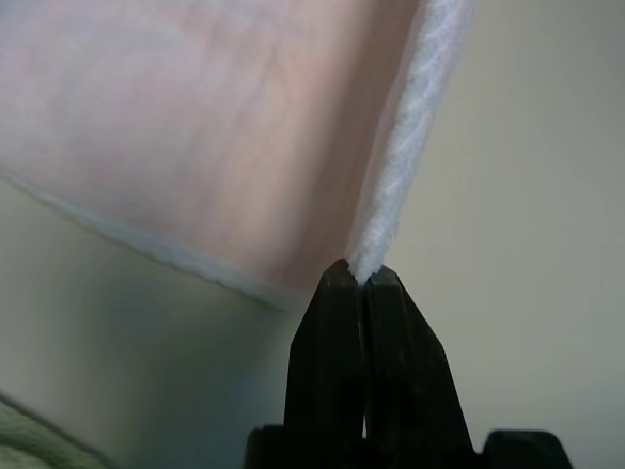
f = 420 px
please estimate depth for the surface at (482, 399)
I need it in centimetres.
17.6
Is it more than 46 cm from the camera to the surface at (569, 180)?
Nope.
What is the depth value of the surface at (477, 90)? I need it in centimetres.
19.3
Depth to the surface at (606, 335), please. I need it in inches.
7.4
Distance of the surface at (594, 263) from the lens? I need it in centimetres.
19.1
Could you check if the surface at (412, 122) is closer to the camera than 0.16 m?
Yep.
